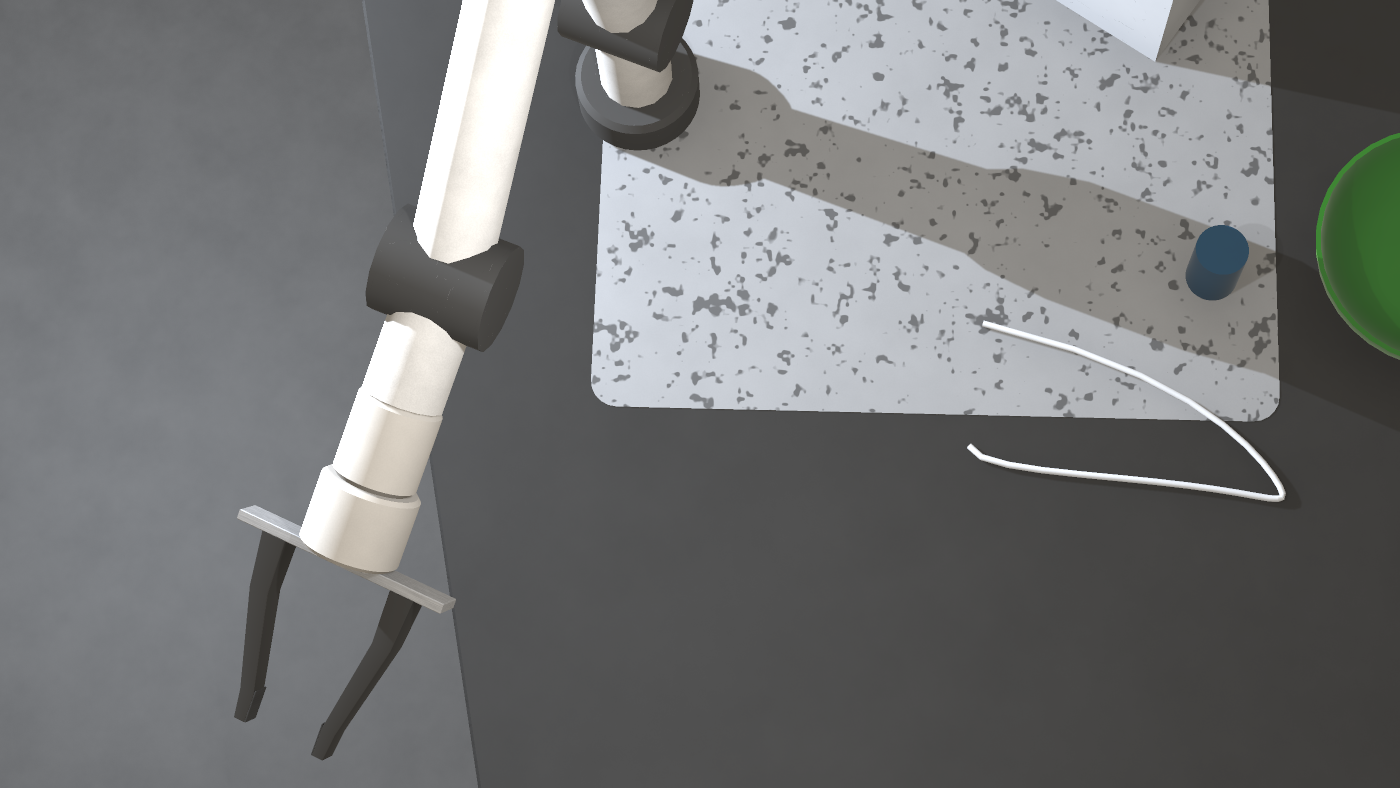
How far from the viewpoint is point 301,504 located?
8.745 feet

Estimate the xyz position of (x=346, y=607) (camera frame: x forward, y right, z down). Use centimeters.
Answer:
(263.3, -33.8, 20.4)

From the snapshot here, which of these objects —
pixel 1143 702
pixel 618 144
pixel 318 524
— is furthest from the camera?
pixel 618 144

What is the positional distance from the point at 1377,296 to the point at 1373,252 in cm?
2.9

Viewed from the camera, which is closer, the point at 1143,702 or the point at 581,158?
the point at 1143,702

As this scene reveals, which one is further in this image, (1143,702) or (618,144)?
(618,144)

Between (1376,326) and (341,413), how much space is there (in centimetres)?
125.2

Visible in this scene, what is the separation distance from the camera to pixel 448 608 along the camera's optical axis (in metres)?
1.481

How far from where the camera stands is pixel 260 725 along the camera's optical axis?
8.536ft

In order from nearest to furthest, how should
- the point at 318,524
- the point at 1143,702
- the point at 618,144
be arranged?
the point at 318,524
the point at 1143,702
the point at 618,144

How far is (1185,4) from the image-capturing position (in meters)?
1.745

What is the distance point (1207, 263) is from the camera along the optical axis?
5.526 ft

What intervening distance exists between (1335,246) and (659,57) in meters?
0.440

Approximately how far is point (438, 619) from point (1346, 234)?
116.0 cm

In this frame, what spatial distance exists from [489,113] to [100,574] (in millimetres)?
1377

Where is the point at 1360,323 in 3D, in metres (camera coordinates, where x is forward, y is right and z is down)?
(1.697, 0.407, -0.043)

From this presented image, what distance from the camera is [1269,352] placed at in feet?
5.630

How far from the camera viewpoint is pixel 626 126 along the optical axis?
5.709 feet

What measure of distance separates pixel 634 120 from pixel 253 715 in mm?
461

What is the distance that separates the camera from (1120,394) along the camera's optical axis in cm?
171.1

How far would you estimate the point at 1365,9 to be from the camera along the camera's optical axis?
5.851ft

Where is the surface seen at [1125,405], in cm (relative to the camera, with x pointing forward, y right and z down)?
(170.9, 26.4, 0.7)
